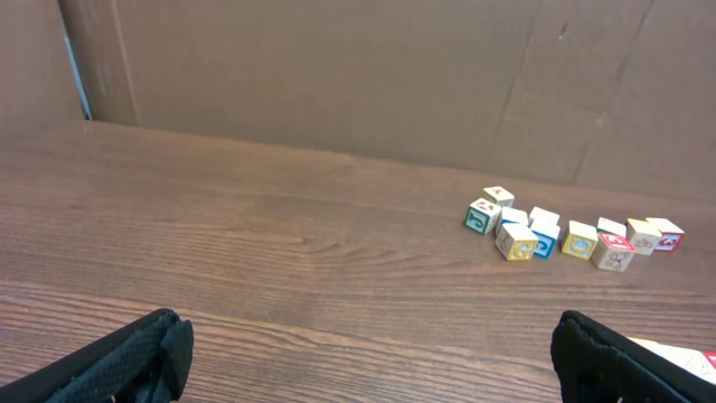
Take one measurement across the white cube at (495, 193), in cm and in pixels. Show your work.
Actual size: about 4.0 cm
Edges: (484, 188), (512, 202)
Apparent size = sqrt((512 - 484)^2 + (202 - 188)^2) = 31 px
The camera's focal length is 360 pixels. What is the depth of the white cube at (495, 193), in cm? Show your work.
Distance from the camera = focal length * actual size / apparent size = 360 * 4.0 / 31 = 46.5 cm
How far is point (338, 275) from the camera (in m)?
0.358
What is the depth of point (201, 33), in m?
0.584
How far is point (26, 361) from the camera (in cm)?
25.1
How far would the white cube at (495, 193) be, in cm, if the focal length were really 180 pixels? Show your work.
Distance from the camera = focal length * actual size / apparent size = 180 * 4.0 / 31 = 23.2 cm
